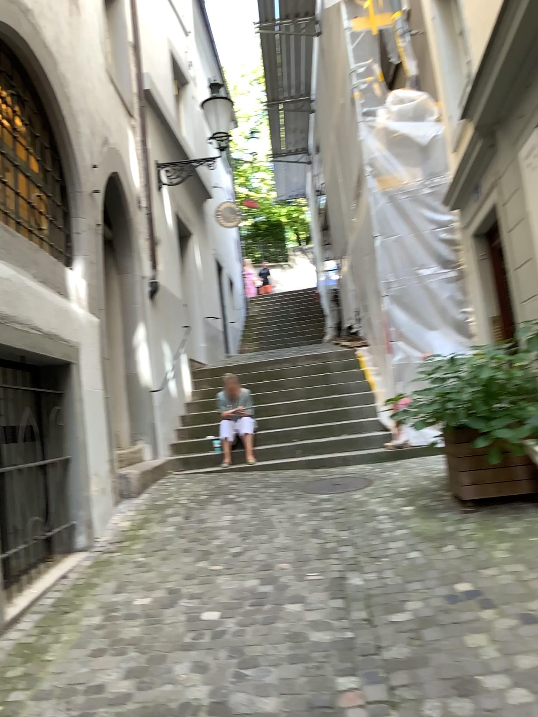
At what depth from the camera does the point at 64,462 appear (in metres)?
4.52

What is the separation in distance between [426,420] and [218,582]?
67.9 inches

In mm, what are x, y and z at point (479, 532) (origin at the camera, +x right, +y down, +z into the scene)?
(1258, 1057, 3598)

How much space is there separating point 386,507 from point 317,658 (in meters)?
2.11

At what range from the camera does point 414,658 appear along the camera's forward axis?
2385mm

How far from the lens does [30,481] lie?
13.5 ft

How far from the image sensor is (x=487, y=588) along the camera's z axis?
2.86m

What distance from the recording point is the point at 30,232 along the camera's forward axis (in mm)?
4305

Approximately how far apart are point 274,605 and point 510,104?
11.9 ft

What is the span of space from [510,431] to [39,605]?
10.2 ft

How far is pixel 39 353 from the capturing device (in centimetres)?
408

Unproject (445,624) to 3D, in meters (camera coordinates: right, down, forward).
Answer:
(0.76, 1.16, 2.59)

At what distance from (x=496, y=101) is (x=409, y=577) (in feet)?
10.6

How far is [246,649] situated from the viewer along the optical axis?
2.62m

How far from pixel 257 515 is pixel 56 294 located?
234 cm

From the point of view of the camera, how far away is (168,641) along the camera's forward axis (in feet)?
9.14

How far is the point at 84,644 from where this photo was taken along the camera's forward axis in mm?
2857

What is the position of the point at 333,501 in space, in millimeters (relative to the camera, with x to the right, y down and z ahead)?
(519, 1188, 4902)
